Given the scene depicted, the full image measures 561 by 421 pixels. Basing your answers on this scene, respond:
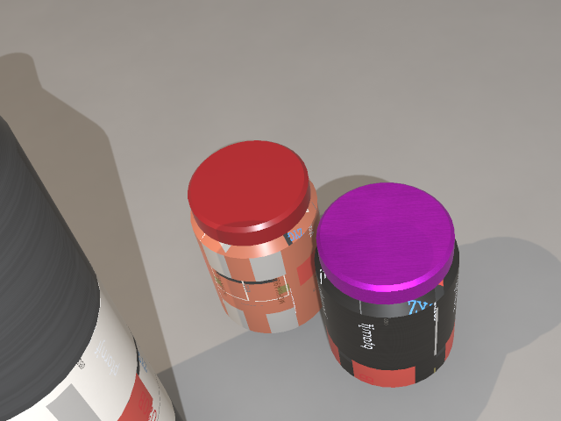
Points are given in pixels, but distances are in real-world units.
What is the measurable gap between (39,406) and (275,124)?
0.336 metres

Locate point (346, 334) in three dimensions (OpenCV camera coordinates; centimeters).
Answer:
(3.4, 6.3, 37.3)

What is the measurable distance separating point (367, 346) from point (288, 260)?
60 mm

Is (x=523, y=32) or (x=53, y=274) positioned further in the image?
(x=523, y=32)

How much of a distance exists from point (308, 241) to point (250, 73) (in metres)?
0.250

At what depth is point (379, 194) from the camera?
1.204 feet

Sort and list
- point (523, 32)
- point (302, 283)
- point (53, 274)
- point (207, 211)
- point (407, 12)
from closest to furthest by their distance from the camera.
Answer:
point (53, 274) < point (207, 211) < point (302, 283) < point (523, 32) < point (407, 12)

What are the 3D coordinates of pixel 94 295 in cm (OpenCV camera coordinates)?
(-7.0, 3.2, 27.5)

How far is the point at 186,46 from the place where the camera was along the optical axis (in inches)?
24.95

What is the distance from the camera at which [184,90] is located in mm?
596

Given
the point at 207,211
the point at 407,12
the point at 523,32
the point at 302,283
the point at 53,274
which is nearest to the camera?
the point at 53,274

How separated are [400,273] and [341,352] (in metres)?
0.081

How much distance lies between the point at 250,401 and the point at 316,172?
0.176 meters

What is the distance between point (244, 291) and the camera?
0.401 meters

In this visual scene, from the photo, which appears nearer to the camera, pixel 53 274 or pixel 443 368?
pixel 53 274

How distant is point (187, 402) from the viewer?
1.374ft

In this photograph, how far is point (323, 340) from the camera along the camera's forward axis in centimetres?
43.1

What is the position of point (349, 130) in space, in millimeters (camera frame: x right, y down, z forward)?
(51, -59, 540)

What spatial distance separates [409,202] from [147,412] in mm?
159

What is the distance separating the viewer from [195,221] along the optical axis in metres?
0.386

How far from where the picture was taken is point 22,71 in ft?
2.118

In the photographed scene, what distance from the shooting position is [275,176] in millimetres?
381

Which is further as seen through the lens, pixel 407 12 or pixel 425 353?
pixel 407 12
